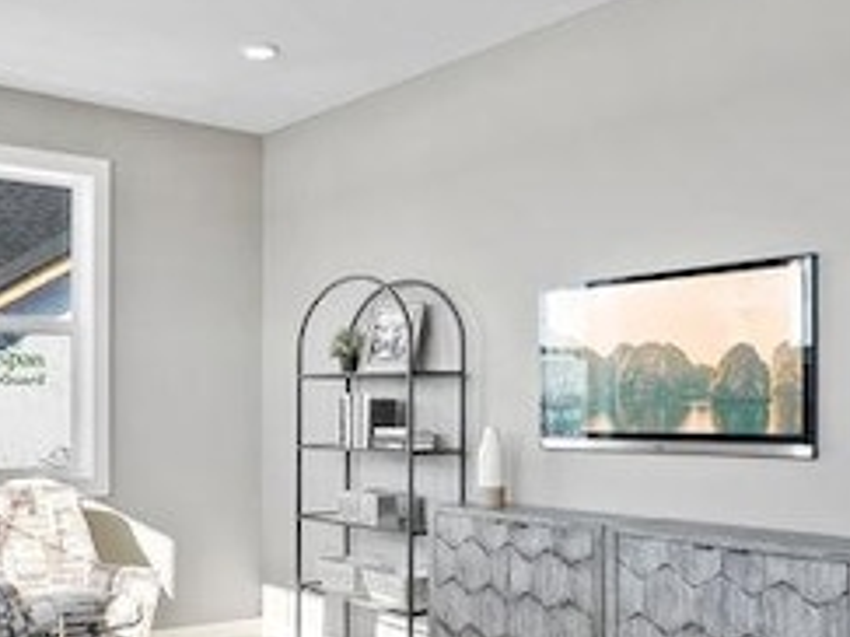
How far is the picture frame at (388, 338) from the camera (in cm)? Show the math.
Endpoints: (392, 293), (392, 372)
Real size ≈ 36.4 cm
Size in pixels = 372 − 293 = 79 px
Focal length ≈ 1110 px
Depth = focal length × real size ÷ size in pixels = 1110 × 36.4 ÷ 79 = 511.4 cm
